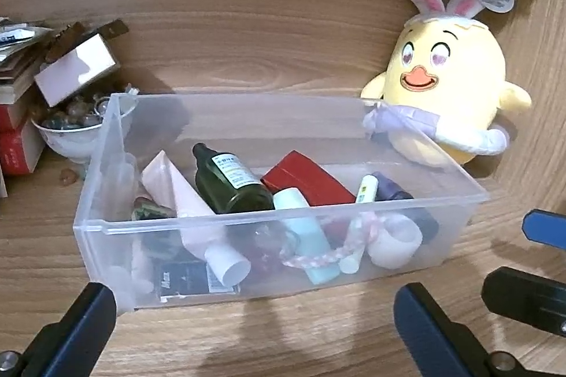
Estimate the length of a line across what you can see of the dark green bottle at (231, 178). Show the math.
Real size ≈ 3.8 cm
Endpoints: (206, 202), (245, 166)
Size in the image = √((245 − 206)² + (202 − 166)²) = 53 px
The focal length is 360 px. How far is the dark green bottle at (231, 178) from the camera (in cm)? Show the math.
Distance from the camera = focal length × real size ÷ size in the image = 360 × 3.8 ÷ 53 = 25.8 cm
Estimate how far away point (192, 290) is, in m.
0.200
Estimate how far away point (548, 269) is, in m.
0.254
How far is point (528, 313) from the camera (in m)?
0.095
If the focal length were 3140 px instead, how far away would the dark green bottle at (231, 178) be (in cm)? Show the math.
Distance from the camera = focal length × real size ÷ size in the image = 3140 × 3.8 ÷ 53 = 225.1 cm
